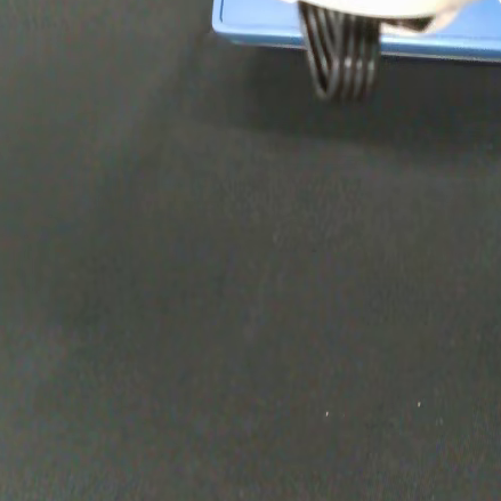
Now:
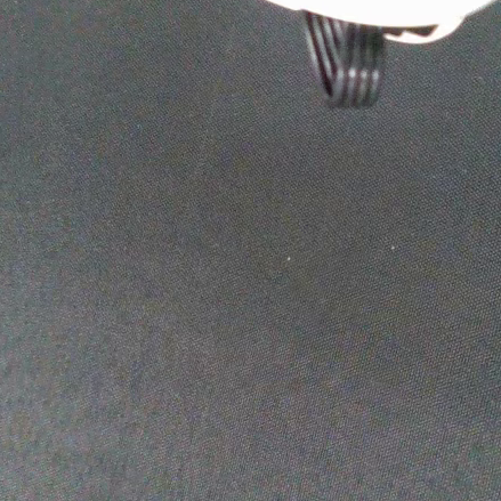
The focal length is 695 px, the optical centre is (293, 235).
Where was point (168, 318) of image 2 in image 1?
[219, 471]
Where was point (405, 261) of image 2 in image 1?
[431, 416]
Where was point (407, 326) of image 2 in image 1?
[436, 478]
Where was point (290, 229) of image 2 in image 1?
[328, 388]
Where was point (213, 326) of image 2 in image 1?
[260, 479]
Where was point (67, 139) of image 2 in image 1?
[138, 312]
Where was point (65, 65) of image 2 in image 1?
[140, 251]
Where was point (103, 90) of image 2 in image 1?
[170, 270]
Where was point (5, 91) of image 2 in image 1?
[88, 273]
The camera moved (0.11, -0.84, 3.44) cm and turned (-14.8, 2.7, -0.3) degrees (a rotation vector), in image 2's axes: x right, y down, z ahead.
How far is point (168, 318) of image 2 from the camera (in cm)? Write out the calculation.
Match in image 1: (219, 471)
Lens distortion: small
Corrected for the turn = (219, 471) rotated by (14.8, -2.7, 0.3) degrees = (189, 283)
Shift in y = 283 − 318 = -35 px
Pixels from centre = 283 − 235 = 48 px
Depth = (focal length × move down − pixels from centre × move ahead) ÷ shift = (695 × (-0.84) − 48 × 3.44) ÷ (-35) = (-583.8 − 165.12) ÷ (-35) = -748.92 ÷ (-35) = 21.4 cm
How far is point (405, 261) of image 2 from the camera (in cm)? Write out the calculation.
Match in image 1: (431, 416)
Lens distortion: small
Corrected for the turn = (431, 416) rotated by (14.8, -2.7, 0.3) degrees = (393, 232)
Shift in y = 232 − 261 = -29 px
Pixels from centre = 232 − 235 = -3 px
Depth = (focal length × move down − pixels from centre × move ahead) ÷ shift = (695 × (-0.84) − (-3) × 3.44) ÷ (-29) = (-583.8 − (-10.32)) ÷ (-29) = -573.48 ÷ (-29) = 19.8 cm
